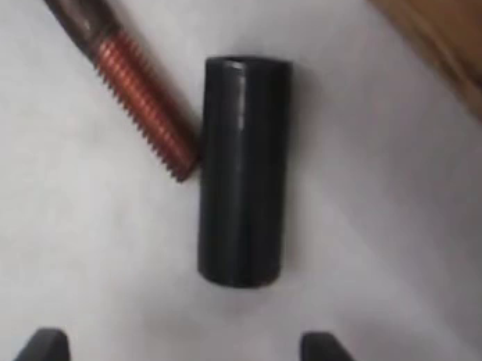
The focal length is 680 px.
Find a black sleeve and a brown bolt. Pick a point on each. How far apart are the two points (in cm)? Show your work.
Black sleeve: pixel (245, 167), depth ≈ 12.5 cm
Brown bolt: pixel (71, 9), depth ≈ 13.2 cm
Gap in the image plane ≈ 4.5 cm
Depth gap = 13.2 − 12.5 = 0.7 cm
Total distance = √(gap in the image plane² + depth gap²) = √(4.5² + 0.7²) = 4.6 cm
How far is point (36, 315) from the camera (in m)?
0.156
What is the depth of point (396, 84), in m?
0.131
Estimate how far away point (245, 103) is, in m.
0.123
